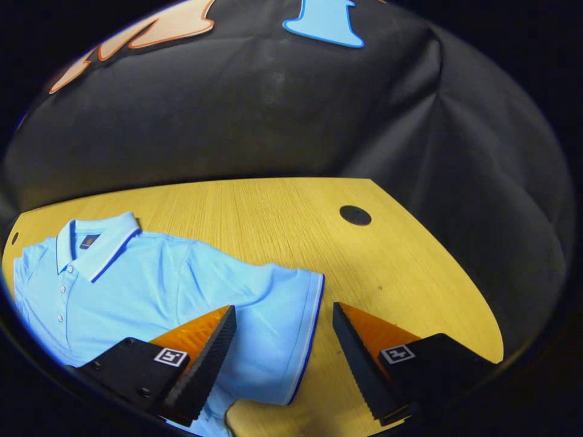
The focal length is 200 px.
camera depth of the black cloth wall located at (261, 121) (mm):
290
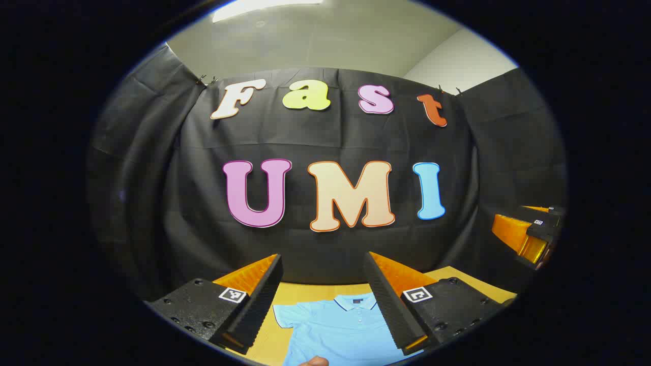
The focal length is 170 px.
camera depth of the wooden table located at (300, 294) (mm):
495
